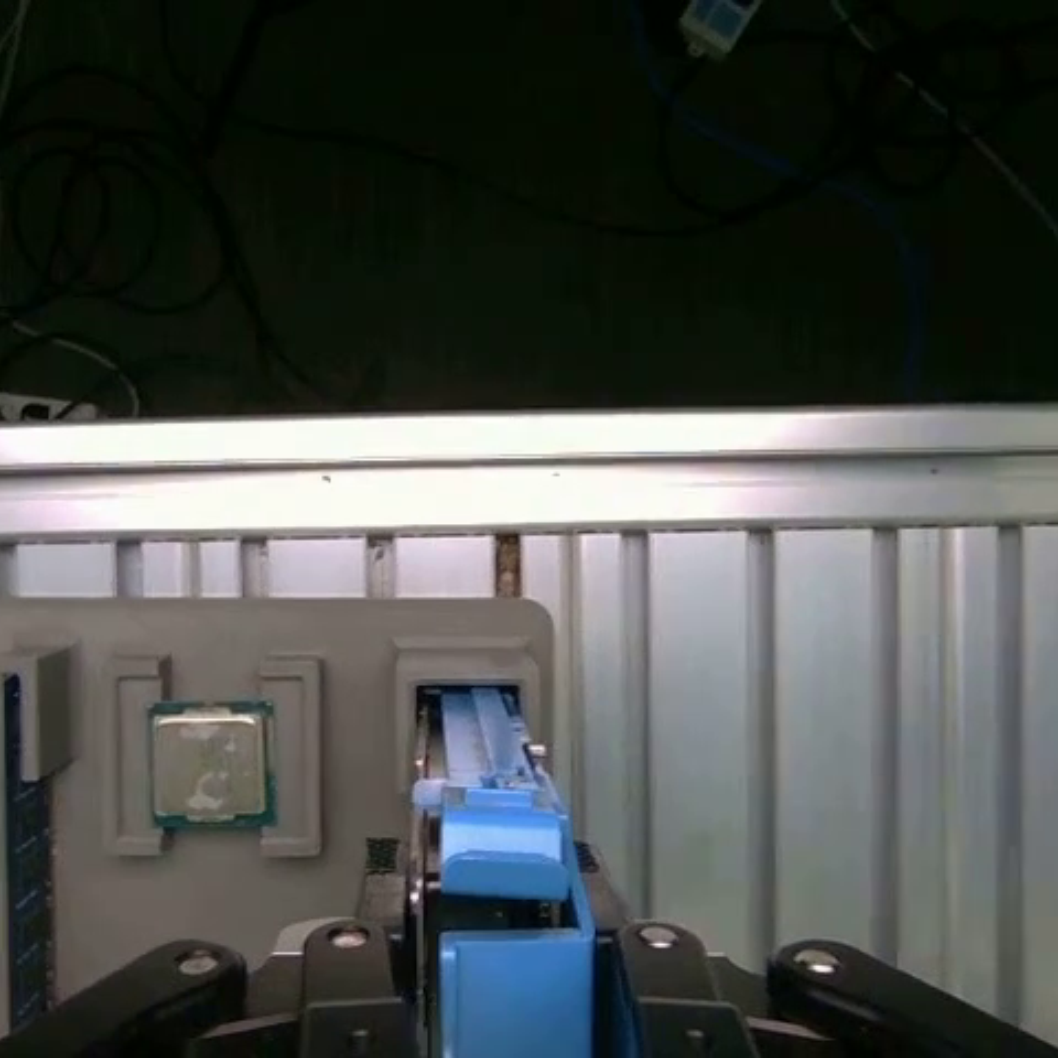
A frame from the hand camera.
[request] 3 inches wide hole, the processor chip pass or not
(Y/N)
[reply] Y.
